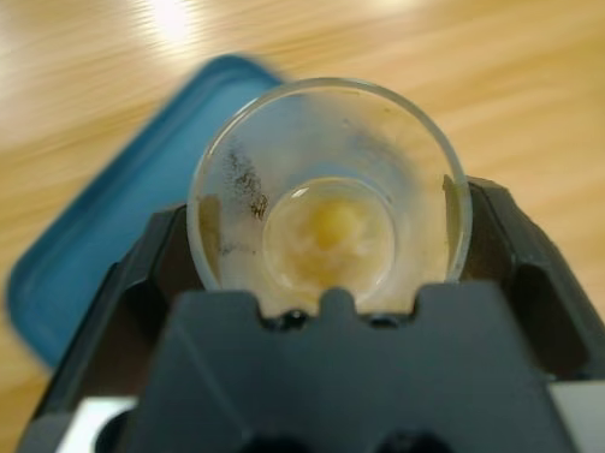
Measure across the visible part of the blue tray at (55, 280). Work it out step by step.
Actual size ≈ 22.9 cm
Edges: (21, 333), (241, 56)
Size in the image = sqrt((241 - 21)^2 + (333 - 56)^2) = 354 px
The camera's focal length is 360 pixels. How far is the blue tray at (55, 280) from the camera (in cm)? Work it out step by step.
Distance = focal length * actual size / size in the image = 360 * 22.9 / 354 = 23.3 cm
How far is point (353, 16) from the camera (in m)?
0.261
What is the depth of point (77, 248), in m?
0.234
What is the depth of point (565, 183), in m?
0.235
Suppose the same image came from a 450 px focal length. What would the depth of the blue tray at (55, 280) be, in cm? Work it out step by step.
Distance = focal length * actual size / size in the image = 450 * 22.9 / 354 = 29.1 cm
